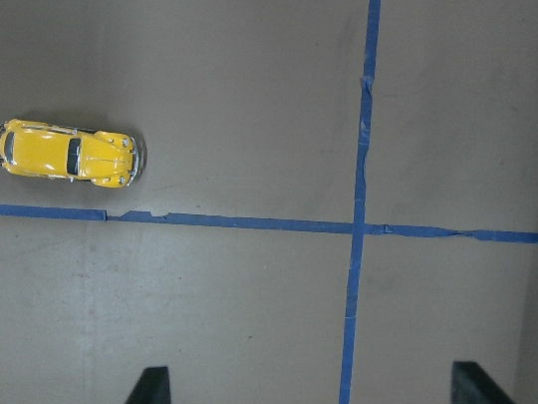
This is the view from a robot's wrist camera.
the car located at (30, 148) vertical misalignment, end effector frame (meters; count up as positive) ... 0.087
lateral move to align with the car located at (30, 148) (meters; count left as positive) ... 0.213
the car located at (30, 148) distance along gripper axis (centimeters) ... 23.0
